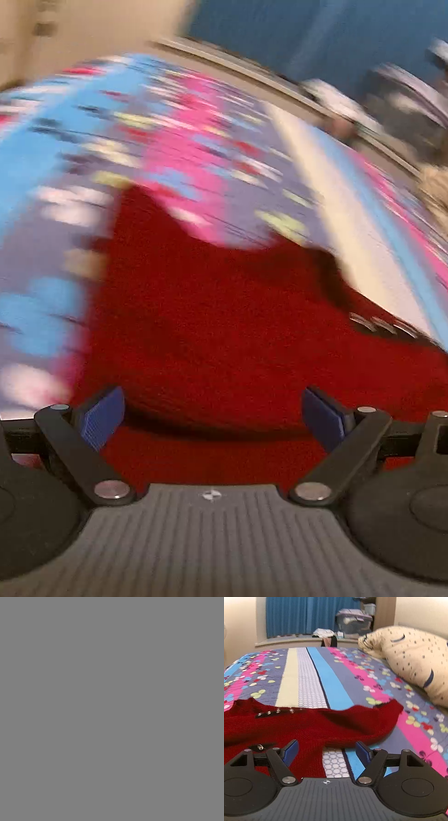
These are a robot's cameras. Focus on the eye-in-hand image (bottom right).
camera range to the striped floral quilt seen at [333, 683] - 64 centimeters
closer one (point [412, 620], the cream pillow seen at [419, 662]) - The cream pillow seen at [419, 662]
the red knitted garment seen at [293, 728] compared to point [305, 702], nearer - The red knitted garment seen at [293, 728]
